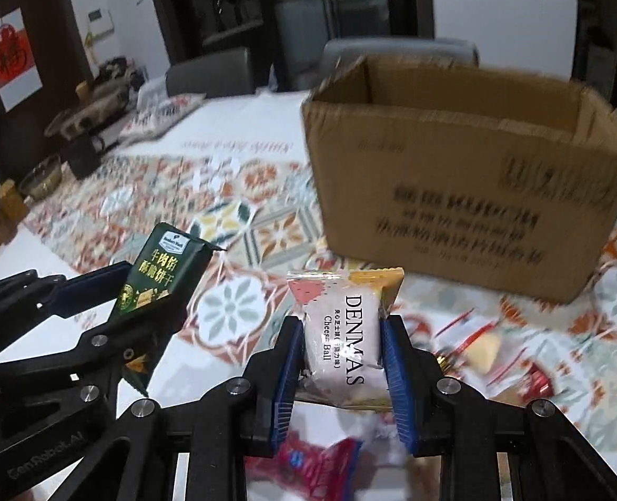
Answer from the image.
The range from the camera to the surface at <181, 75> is 89 centimeters.
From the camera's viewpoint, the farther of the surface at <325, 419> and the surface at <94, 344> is the surface at <325, 419>.
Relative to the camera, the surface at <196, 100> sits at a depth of 77 centimeters.
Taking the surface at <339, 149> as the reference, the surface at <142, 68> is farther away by 157 centimeters.
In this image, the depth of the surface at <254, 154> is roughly 50 centimeters.
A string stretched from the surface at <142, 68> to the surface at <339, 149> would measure 230 centimeters.
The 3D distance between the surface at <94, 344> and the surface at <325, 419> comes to 17 centimeters.
